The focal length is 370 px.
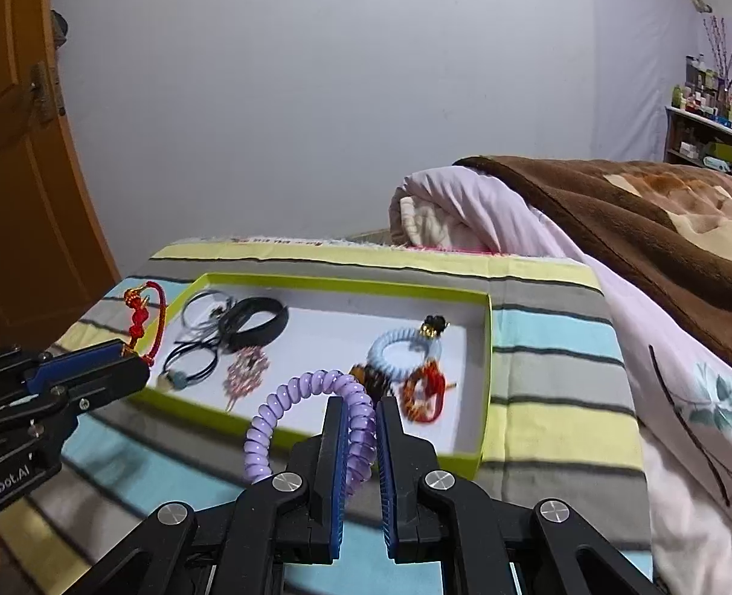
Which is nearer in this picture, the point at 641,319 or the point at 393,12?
the point at 641,319

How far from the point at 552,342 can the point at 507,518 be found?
9.41 inches

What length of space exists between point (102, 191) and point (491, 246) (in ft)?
4.288

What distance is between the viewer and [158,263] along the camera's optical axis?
47.4cm

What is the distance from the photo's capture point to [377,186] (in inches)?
52.96

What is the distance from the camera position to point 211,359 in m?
0.293

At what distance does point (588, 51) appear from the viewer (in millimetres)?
1169

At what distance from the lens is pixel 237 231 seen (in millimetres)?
1311

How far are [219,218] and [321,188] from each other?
1.269 feet

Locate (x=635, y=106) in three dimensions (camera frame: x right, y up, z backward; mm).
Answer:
(1390, 1005, -1357)

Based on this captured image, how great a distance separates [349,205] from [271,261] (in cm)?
98.4

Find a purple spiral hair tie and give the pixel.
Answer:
(295, 400)

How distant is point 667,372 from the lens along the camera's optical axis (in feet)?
0.912

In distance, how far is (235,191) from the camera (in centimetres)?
122.8

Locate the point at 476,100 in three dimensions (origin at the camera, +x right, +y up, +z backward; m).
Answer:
(0.420, 0.753, -1.233)

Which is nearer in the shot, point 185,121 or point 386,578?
point 386,578

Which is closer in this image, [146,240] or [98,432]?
[98,432]

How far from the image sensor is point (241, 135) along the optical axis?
112.6 centimetres

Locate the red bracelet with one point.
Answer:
(144, 312)
